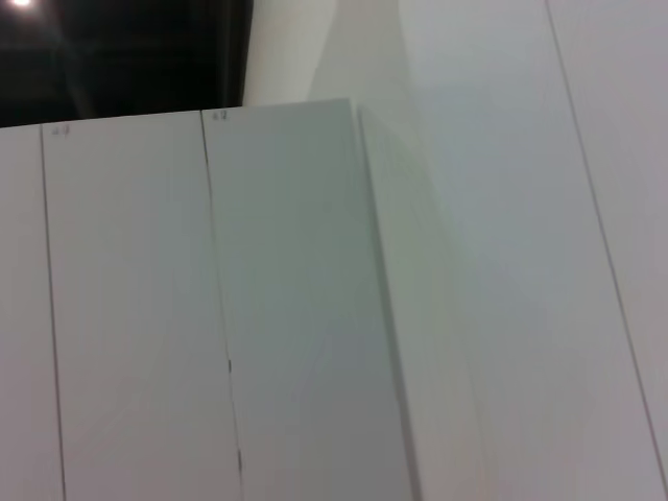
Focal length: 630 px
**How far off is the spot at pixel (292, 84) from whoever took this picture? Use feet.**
7.6

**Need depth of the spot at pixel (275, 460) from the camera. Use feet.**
4.7

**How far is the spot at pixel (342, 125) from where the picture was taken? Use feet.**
5.2

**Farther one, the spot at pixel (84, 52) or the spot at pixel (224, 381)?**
spot at pixel (84, 52)

